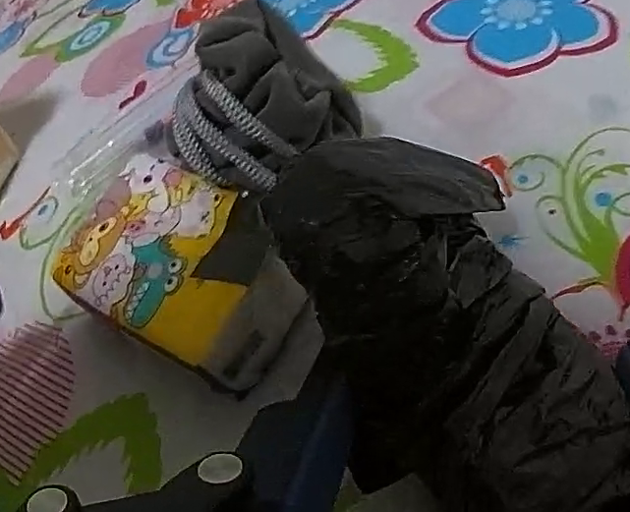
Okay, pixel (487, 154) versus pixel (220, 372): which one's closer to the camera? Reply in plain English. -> The closer one is pixel (220, 372).
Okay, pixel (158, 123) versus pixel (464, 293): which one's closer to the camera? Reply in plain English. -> The closer one is pixel (464, 293).
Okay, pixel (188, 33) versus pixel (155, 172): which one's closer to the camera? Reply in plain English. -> The closer one is pixel (155, 172).
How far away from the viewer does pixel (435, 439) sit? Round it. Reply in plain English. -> Depth: 10 cm.
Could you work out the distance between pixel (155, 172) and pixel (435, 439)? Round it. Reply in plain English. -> Best guess: 12 cm.
